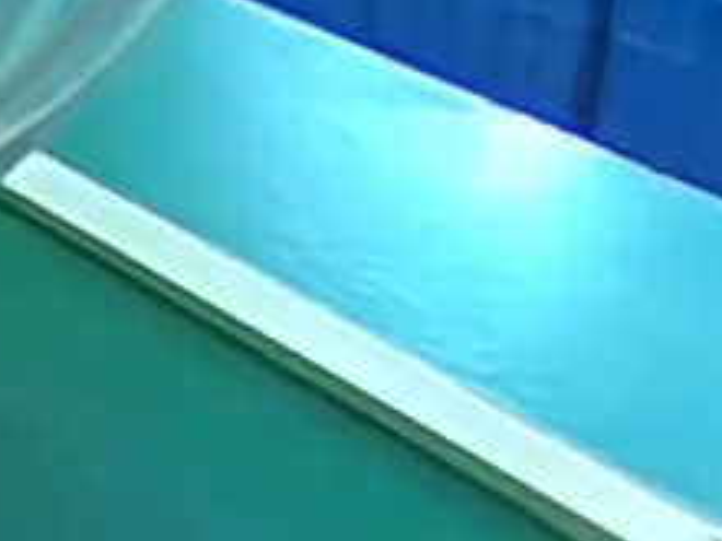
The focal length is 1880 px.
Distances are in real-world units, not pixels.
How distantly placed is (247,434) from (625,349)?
254 millimetres

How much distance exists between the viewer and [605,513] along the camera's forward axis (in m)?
0.775

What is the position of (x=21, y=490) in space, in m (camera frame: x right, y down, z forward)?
(-0.172, 0.112, 0.946)

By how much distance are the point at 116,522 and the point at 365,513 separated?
6.00 inches

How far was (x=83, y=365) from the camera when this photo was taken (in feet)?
3.019

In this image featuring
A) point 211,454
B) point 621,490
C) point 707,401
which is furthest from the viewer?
point 707,401

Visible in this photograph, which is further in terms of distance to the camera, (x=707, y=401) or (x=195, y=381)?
(x=707, y=401)

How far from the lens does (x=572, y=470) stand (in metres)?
0.784

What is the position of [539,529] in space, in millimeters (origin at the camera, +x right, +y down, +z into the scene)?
(75, 108, 784)

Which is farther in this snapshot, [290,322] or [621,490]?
[290,322]

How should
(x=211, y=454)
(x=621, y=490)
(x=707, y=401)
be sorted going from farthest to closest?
(x=707, y=401)
(x=211, y=454)
(x=621, y=490)

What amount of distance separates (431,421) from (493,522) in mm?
55

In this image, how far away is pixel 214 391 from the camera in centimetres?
88.9

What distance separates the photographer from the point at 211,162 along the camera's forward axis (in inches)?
42.98

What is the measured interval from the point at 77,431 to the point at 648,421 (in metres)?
0.344

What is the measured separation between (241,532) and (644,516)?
193 millimetres

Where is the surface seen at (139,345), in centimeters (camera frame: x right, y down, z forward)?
(-10.8, 3.7, 91.4)

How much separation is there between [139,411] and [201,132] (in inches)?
9.60

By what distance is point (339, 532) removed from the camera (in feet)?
2.702

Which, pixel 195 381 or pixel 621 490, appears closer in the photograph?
pixel 621 490

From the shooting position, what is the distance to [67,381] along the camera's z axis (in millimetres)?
922

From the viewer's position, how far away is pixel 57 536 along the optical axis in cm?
94.1

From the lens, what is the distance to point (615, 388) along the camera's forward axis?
105.5 centimetres
